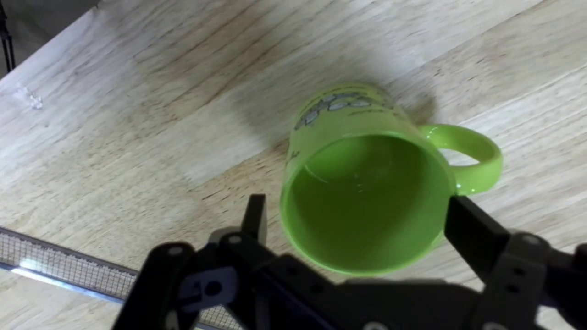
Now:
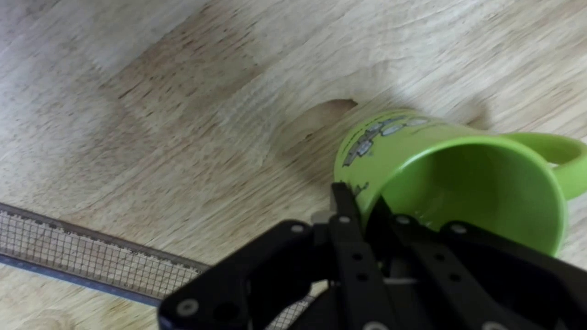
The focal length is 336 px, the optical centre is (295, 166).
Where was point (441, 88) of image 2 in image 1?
hidden
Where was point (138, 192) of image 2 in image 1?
hidden
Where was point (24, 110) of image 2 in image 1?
[127, 201]
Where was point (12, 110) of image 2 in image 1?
[117, 201]
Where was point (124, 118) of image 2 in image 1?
[205, 213]
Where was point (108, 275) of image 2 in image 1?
hidden
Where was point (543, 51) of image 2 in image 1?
[539, 192]
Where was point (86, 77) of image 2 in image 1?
[178, 184]
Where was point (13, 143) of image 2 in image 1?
[116, 222]
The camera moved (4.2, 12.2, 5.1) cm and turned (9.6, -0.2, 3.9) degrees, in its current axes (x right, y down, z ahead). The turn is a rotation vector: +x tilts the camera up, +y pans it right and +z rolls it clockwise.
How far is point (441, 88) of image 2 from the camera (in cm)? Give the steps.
Same point in image 1: hidden, so can't triangulate
Estimated depth: about 21.4 cm
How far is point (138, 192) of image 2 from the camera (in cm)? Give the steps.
Same point in image 1: hidden, so can't triangulate
Estimated depth: about 23.7 cm
